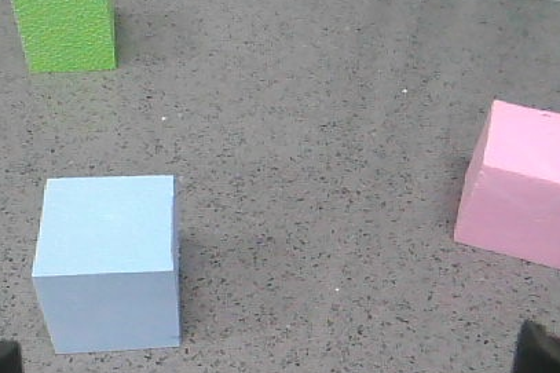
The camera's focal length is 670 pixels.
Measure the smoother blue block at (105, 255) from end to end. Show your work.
Real size ~ 8.3 cm
Edges: (103, 178), (108, 350)
Size in pixels = sqrt((108 - 103)**2 + (350 - 178)**2) = 172 px
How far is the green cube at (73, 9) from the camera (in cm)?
44.0
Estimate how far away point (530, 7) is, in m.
0.581
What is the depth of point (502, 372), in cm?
33.2
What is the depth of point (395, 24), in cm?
55.4
